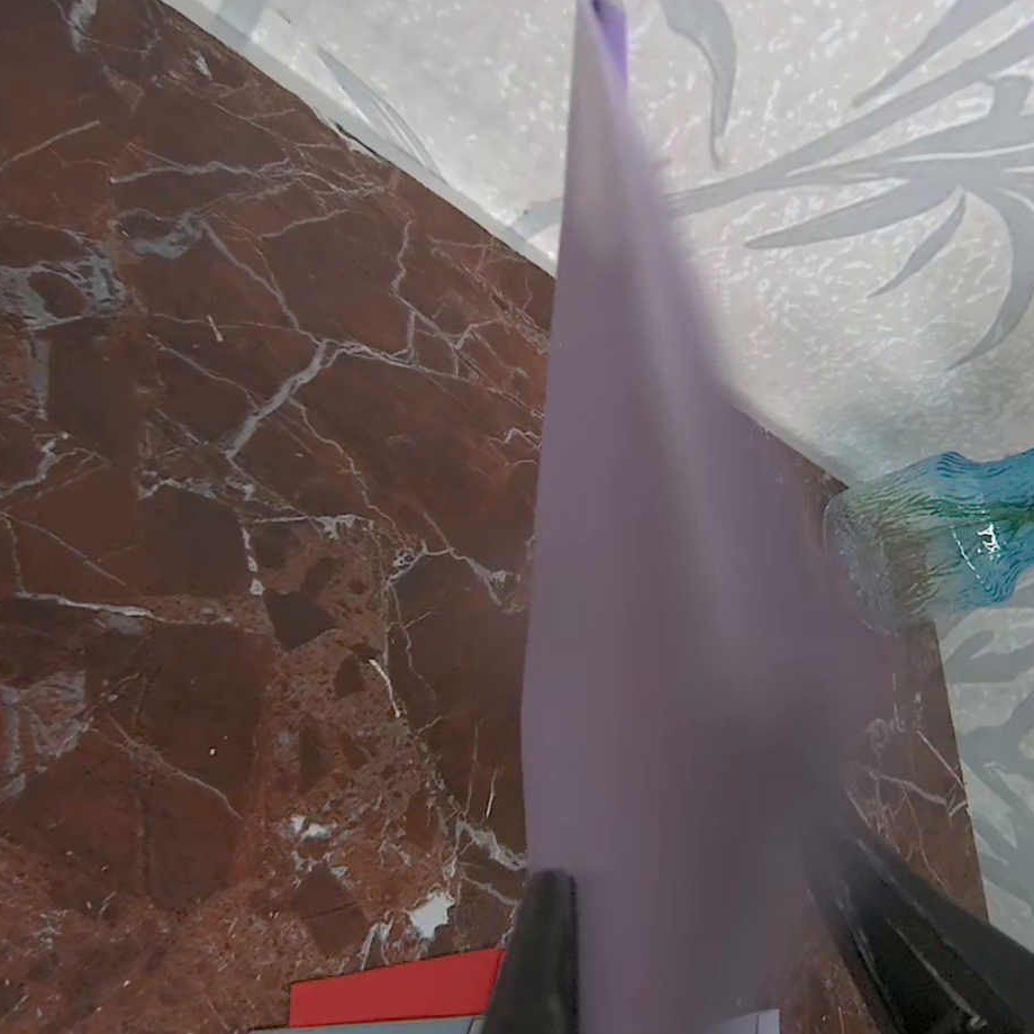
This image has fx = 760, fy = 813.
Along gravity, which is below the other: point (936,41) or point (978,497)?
Point (978,497) is lower.

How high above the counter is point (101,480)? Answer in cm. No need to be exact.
Its height is 0 centimetres.

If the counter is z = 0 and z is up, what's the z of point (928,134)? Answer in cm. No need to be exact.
It's 22 centimetres up.

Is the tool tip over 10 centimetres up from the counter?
Yes.

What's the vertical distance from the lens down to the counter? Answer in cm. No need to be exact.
The camera is at 31 centimetres.

